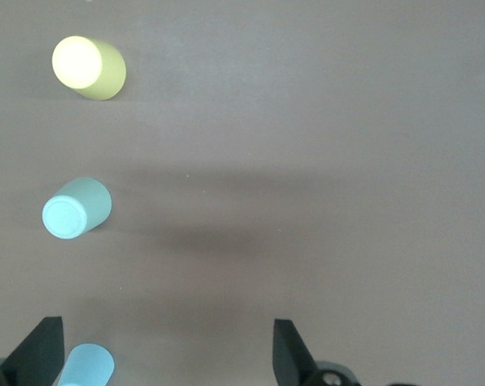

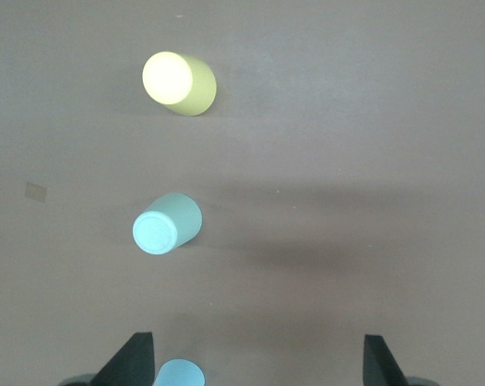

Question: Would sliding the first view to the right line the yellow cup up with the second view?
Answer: Yes.

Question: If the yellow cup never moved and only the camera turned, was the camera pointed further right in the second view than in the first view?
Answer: No.

